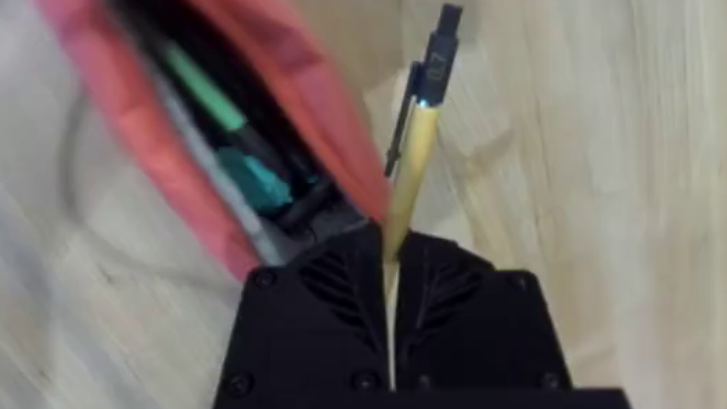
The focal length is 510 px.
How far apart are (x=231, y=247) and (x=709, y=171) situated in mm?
339

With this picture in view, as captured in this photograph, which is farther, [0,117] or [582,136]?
[582,136]

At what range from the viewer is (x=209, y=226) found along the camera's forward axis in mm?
210

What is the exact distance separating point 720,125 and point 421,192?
22.0 centimetres

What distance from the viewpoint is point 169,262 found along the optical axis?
0.301 metres

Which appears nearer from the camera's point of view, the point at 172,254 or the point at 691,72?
the point at 172,254

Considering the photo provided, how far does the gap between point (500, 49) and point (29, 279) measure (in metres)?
0.295

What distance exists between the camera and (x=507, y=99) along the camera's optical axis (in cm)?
30.4

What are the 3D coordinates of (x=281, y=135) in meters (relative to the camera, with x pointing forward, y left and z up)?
(0.254, 0.040, 0.034)

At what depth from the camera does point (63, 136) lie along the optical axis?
26.6cm

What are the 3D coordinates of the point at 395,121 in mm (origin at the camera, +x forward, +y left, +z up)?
(296, -19, 49)

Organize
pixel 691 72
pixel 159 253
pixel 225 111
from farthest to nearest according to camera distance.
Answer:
pixel 691 72 → pixel 159 253 → pixel 225 111

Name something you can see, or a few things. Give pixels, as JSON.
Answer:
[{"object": "yellow pen", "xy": [413, 155]}]

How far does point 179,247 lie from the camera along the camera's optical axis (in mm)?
299

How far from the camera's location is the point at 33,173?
0.270 meters

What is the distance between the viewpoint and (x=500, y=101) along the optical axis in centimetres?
30.4

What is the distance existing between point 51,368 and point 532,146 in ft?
1.060

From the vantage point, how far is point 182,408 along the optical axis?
13.40 inches
